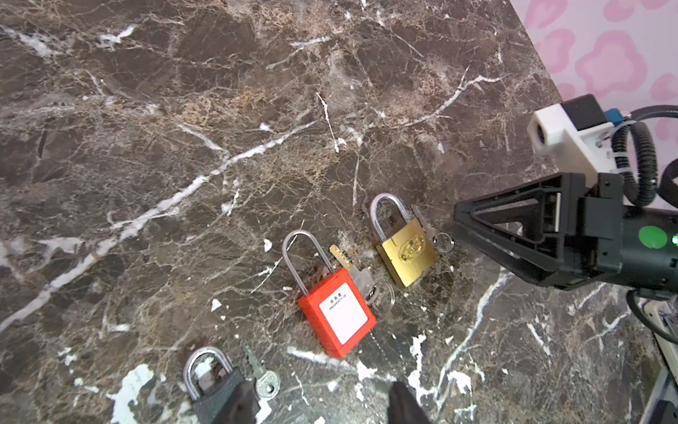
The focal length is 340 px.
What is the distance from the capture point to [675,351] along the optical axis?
46.1 centimetres

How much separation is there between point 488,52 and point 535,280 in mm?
306

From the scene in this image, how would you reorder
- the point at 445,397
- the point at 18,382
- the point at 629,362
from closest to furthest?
the point at 18,382
the point at 445,397
the point at 629,362

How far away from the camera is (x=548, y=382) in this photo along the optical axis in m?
0.353

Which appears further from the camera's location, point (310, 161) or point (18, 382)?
point (310, 161)

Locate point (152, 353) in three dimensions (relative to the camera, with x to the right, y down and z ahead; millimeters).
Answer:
(-111, 79, 195)

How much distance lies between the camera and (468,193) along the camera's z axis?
0.369 metres

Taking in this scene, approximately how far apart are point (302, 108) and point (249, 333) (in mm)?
177

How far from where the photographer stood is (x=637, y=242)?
0.243m

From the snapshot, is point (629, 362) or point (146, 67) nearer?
point (146, 67)

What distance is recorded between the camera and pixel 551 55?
586mm

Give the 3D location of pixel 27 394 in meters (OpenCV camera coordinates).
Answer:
(-0.160, 0.088, 0.164)

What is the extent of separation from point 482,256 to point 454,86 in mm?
188

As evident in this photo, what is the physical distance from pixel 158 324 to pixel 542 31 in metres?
0.683

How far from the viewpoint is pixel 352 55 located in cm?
33.9

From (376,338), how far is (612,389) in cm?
31.8

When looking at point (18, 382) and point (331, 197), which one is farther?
point (331, 197)

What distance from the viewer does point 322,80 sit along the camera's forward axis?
0.312 metres

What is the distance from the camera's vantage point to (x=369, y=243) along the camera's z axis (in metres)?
0.292

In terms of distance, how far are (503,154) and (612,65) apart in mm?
285

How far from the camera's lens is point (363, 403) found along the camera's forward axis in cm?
25.3

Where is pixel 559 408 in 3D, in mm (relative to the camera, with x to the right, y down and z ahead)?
(217, 181, 351)

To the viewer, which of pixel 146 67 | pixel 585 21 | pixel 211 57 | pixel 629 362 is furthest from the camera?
pixel 585 21
